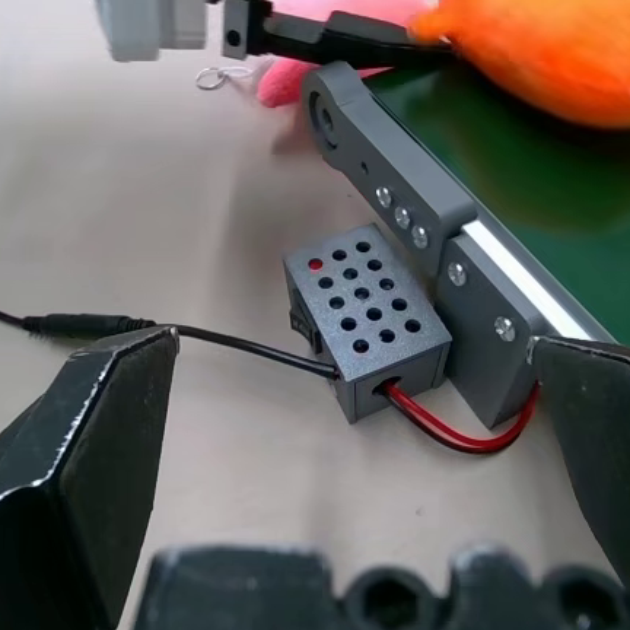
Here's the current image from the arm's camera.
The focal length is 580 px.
Any idea how wide the small grey perforated motor box at [369, 320] is (mm)? A rough figure will do.
44 mm
